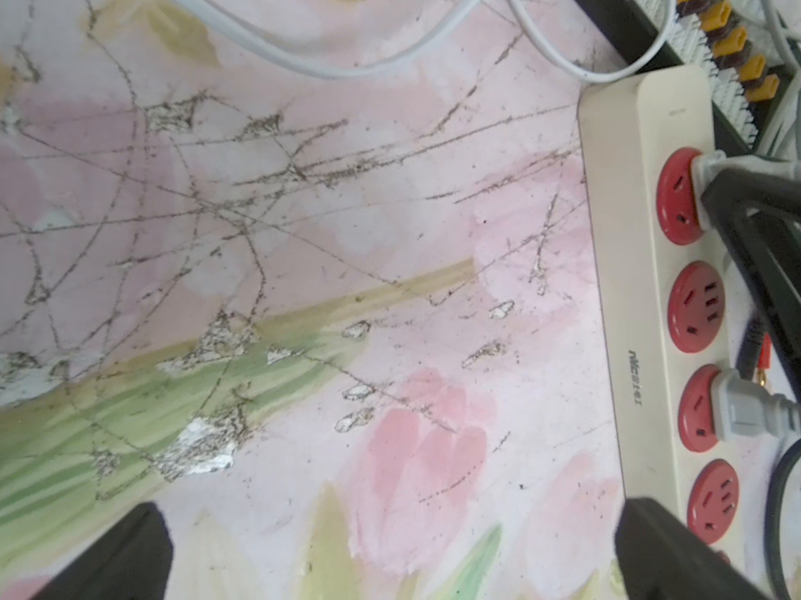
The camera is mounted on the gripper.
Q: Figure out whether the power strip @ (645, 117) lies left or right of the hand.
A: right
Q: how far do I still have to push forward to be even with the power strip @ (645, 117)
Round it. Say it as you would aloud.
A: twelve centimetres
